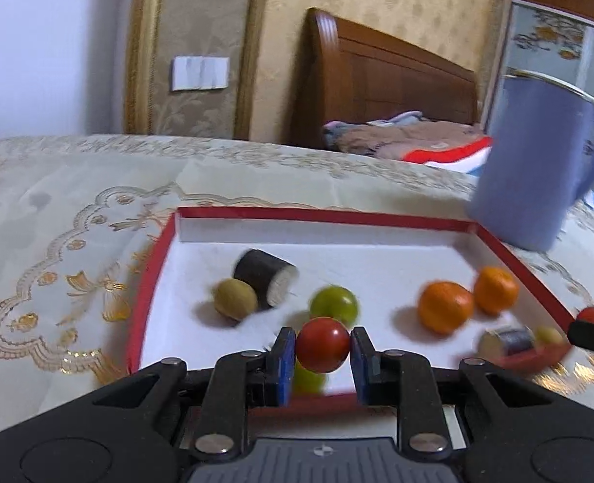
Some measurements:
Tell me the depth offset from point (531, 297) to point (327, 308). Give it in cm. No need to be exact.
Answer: -5 cm
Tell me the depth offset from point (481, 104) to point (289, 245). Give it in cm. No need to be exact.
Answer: -237 cm
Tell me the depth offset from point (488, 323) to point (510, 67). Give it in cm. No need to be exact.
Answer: 266 cm
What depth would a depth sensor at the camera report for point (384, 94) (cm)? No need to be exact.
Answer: 147 cm
